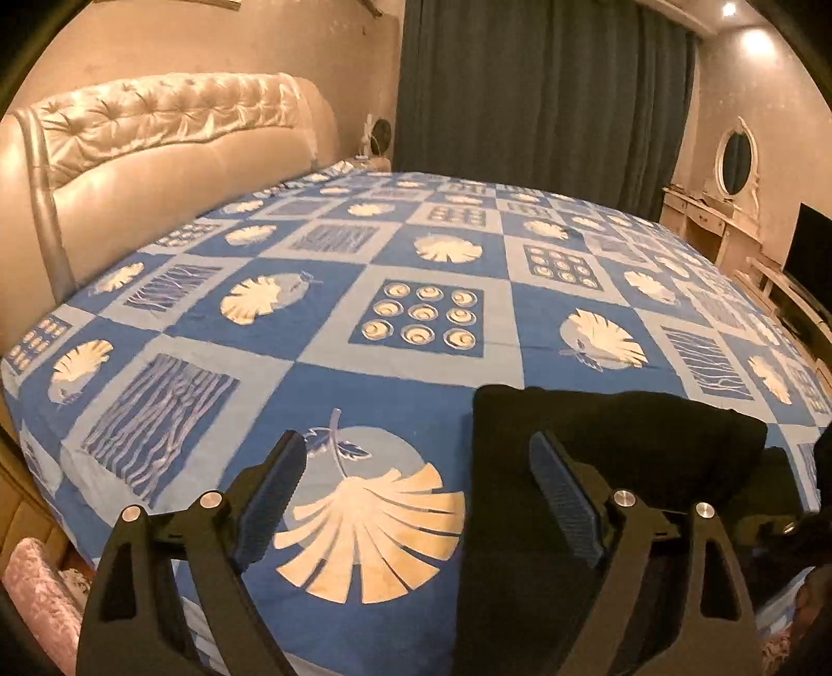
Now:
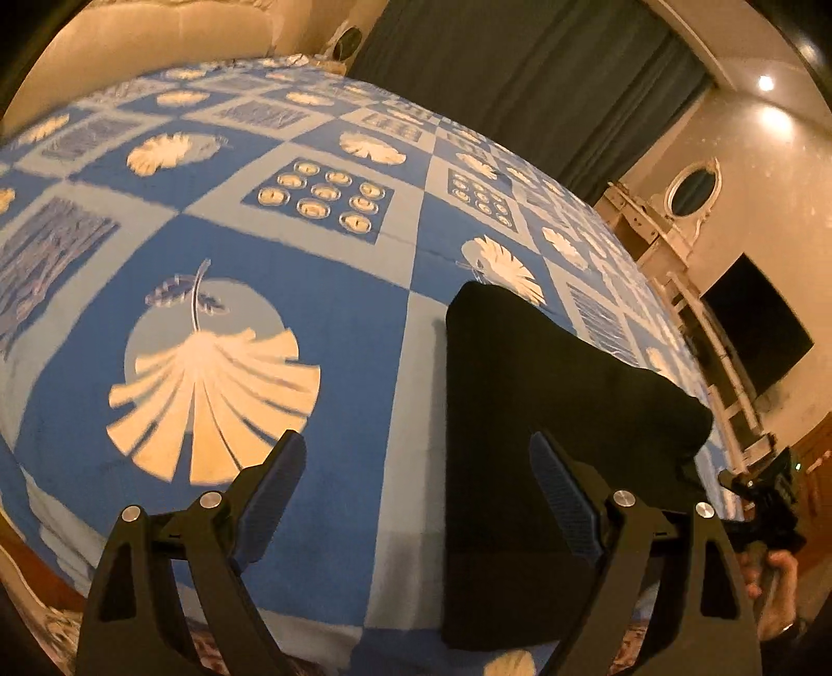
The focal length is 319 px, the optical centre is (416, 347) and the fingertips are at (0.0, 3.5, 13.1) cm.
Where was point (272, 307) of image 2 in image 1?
[409, 445]
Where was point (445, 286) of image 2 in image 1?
[555, 379]
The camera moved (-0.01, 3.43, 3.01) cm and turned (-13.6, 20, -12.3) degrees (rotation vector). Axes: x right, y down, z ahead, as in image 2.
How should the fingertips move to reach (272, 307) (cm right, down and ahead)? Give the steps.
Match in image 1: (409, 445)
Lens distortion: too large to triangulate
Depth by eye ≈ 20.1 cm
Right of the camera ≈ -9.9 cm
Down from the camera ≈ -2.8 cm
From the fingertips = (right, down, depth) − fingertips = (-9.9, -2.8, 20.1) − (0.0, 3.5, 13.1) = (-9.9, -6.3, 7.0) cm
If I closed now, would that point be between the fingertips? no
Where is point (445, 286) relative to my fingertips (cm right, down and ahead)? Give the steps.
Match in image 1: (555, 379)
Lens distortion: too large to triangulate
Depth by eye ≈ 30.5 cm
Right of the camera = (x − centre x) × depth ÷ focal length = (445 − 416) × 30.5 ÷ 319 = 2.8 cm
Down from the camera = (y − centre y) × depth ÷ focal length = (286 − 347) × 30.5 ÷ 319 = -5.8 cm
From the fingertips = (right, down, depth) − fingertips = (2.8, -5.8, 30.5) − (0.0, 3.5, 13.1) = (2.8, -9.3, 17.4) cm
If I closed now, would that point be between the fingertips? no
